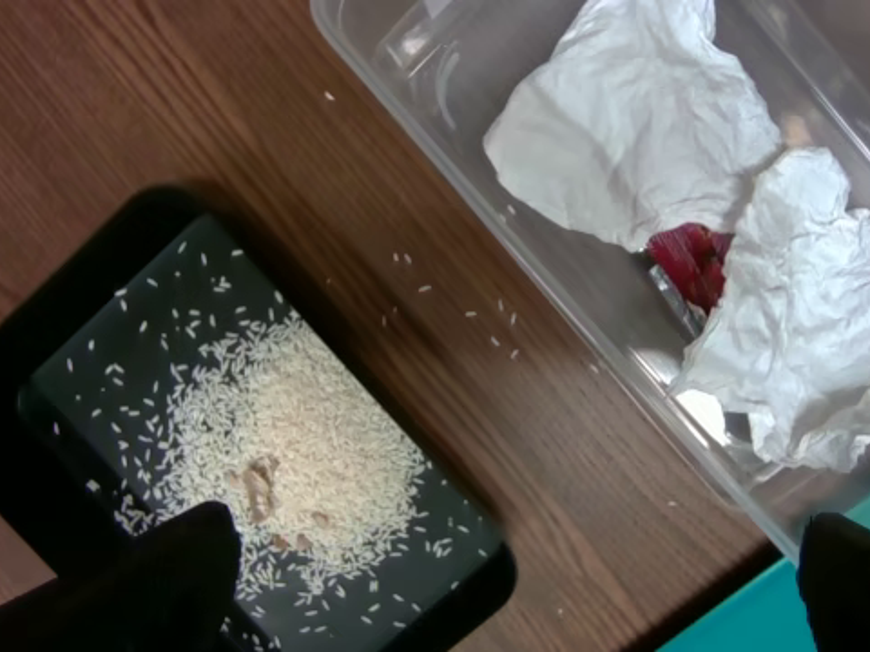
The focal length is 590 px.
Current distance from fingertips to the black tray at pixel [26, 442]?
Answer: I'd put it at 14.4 inches.
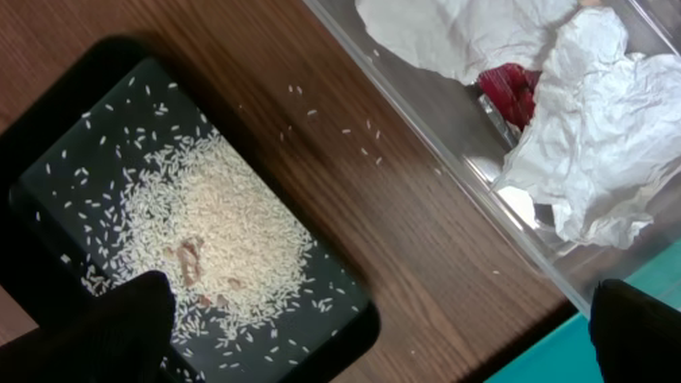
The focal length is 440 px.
Current distance from fingertips to the black tray at pixel [19, 229]?
Answer: I'd put it at 14.4 inches.
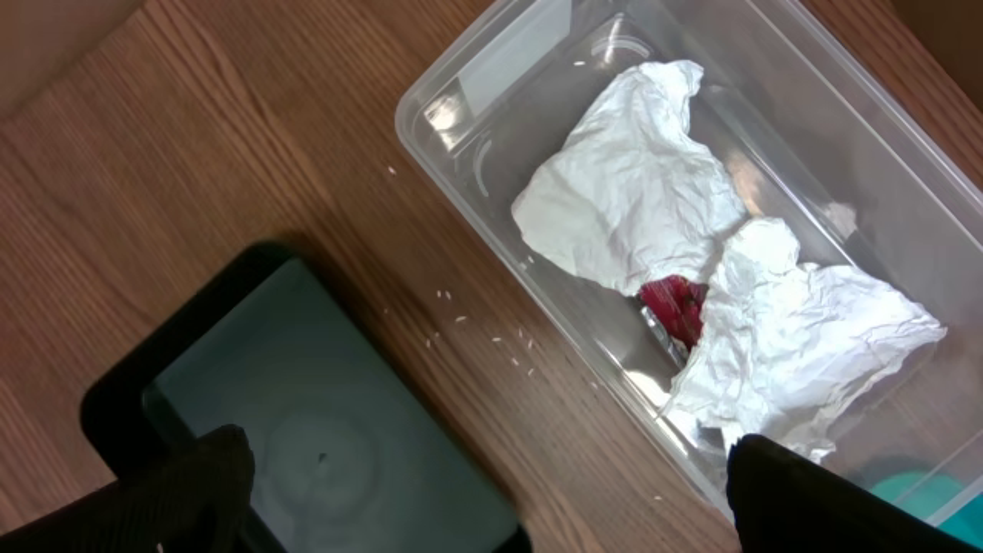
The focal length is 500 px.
Current distance from fingertips to the red sachet at pixel [673, 297]?
Answer: I'd put it at 9.4 inches.
